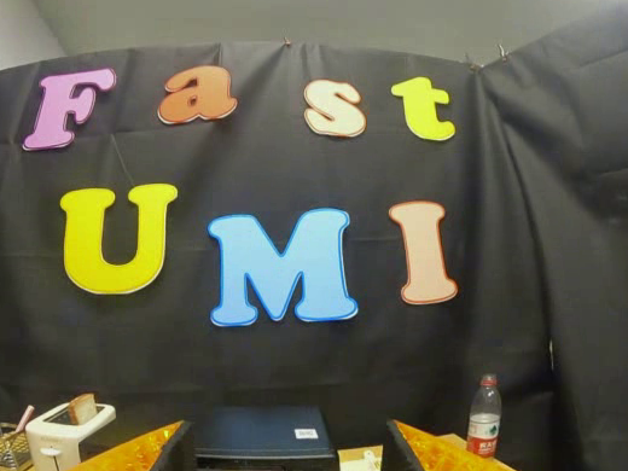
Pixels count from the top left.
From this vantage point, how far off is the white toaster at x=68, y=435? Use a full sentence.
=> The estimated depth of the white toaster at x=68, y=435 from the camera is 42.6 centimetres.
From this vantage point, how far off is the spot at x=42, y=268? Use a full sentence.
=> The estimated depth of the spot at x=42, y=268 from the camera is 79.4 centimetres.
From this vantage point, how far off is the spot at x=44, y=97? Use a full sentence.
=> The estimated depth of the spot at x=44, y=97 from the camera is 91.4 centimetres.
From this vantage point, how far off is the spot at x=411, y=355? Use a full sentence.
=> The estimated depth of the spot at x=411, y=355 from the camera is 89.0 centimetres.
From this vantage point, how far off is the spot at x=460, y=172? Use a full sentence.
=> The estimated depth of the spot at x=460, y=172 from the camera is 106.0 centimetres.
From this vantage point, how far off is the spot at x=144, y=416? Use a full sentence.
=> The estimated depth of the spot at x=144, y=416 from the camera is 74.4 centimetres.
